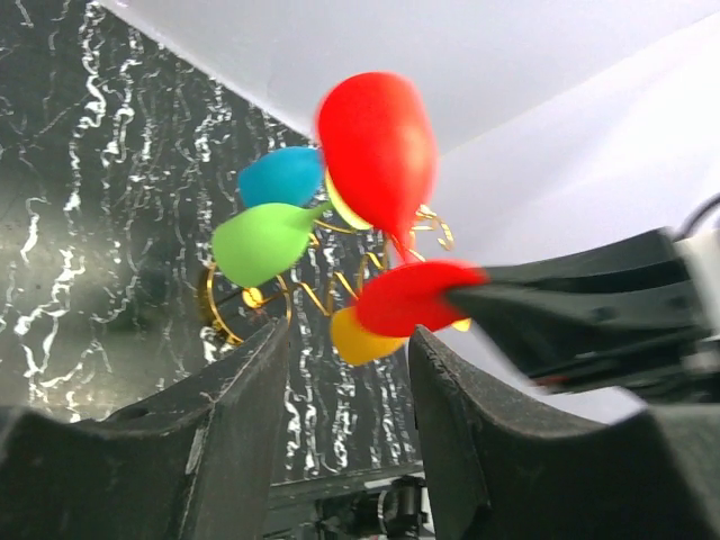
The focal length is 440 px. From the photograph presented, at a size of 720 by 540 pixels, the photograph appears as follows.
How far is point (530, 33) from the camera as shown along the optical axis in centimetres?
84.7

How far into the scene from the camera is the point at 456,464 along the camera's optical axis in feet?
0.256

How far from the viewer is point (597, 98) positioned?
92.9cm

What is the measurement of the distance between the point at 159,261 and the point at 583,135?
86.9cm

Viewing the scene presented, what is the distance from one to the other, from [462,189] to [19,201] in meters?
0.892

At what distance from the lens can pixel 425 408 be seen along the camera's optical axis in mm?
110

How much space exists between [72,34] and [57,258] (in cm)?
34.2

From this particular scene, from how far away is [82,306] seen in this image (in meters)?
0.492

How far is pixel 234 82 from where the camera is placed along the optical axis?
2.776 feet

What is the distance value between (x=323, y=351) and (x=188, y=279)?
0.921 feet

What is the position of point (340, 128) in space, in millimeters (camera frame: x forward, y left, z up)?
(286, 7, 94)

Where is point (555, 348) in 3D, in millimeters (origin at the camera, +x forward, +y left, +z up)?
(244, -113, -42)

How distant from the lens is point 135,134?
0.630m

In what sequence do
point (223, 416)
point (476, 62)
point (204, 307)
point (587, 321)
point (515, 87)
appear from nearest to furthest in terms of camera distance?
point (223, 416) → point (587, 321) → point (204, 307) → point (476, 62) → point (515, 87)

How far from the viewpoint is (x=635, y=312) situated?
0.216m

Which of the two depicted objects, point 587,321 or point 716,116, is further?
point 716,116

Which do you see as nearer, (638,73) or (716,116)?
(716,116)
